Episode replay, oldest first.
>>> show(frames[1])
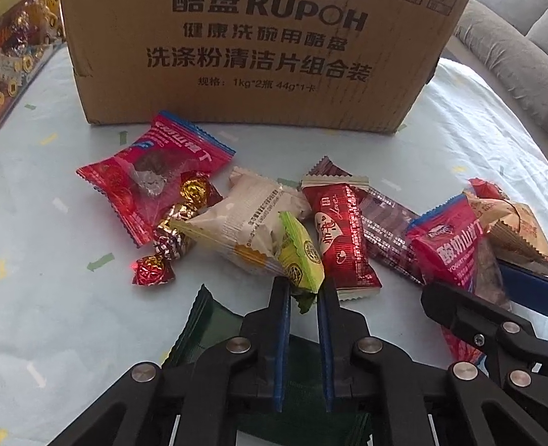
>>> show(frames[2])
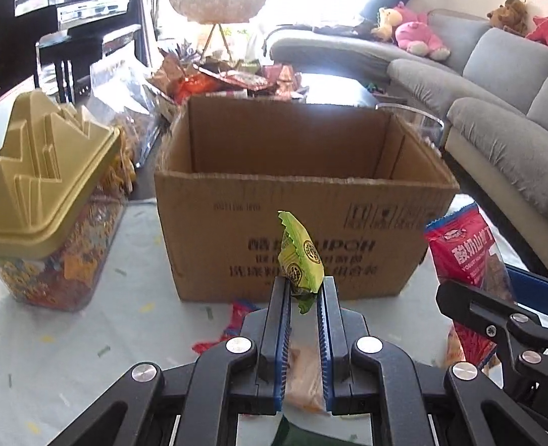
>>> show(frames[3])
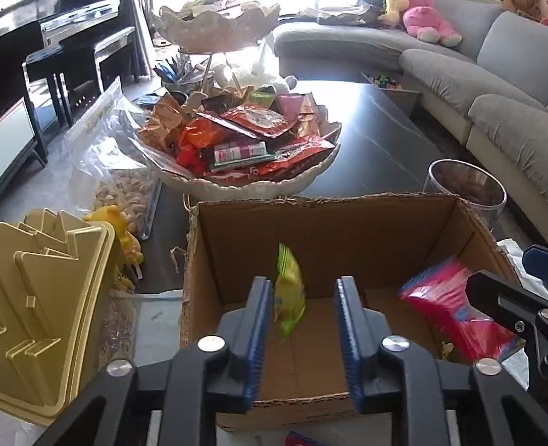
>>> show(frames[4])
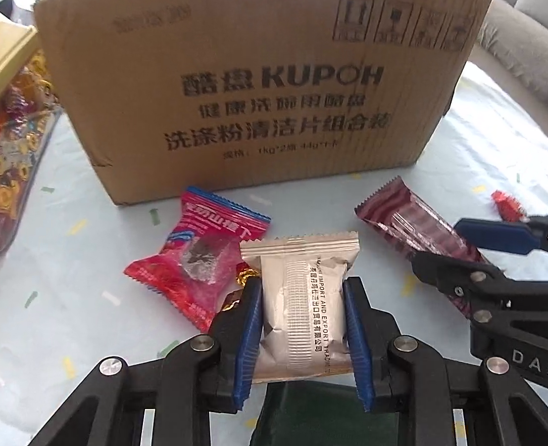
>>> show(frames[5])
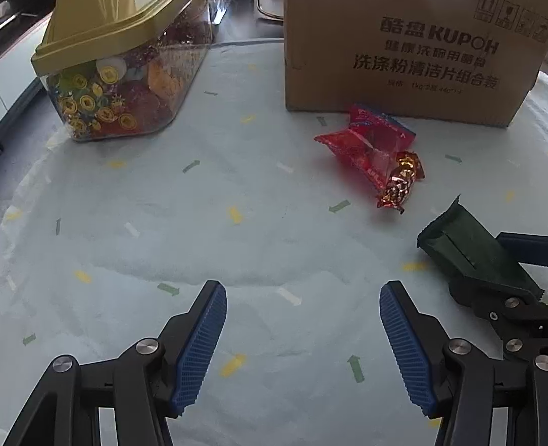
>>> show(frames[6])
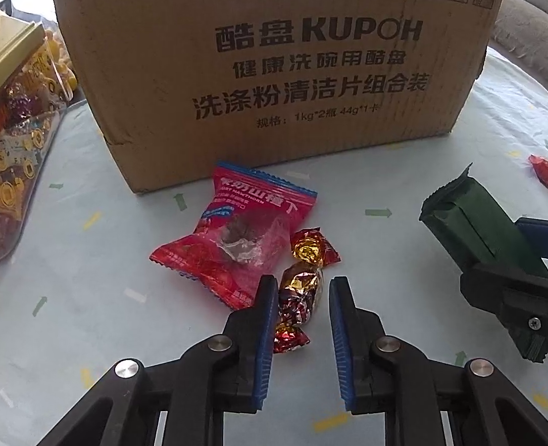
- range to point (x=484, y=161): 187 mm
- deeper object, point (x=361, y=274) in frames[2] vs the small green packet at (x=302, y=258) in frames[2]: Point (x=361, y=274) in frames[2]
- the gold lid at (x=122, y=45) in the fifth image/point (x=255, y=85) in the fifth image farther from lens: Point (x=255, y=85) in the fifth image
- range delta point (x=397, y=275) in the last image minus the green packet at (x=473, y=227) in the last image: 34 mm
